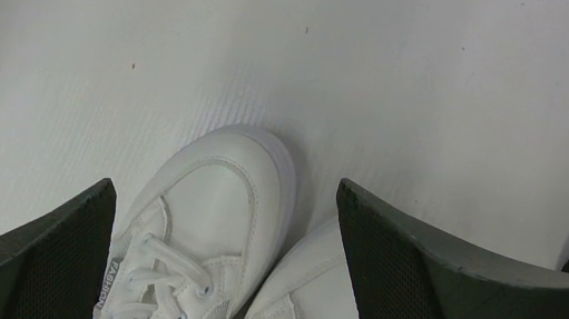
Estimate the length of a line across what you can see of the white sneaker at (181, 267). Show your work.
Actual size ≈ 8.0 cm
Edge pixels: (122, 221), (236, 311)
Size in the image = √((236 - 122)² + (311 - 221)²) = 145 px
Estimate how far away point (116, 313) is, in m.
0.211
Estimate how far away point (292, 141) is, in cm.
26.3
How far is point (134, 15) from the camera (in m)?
0.304
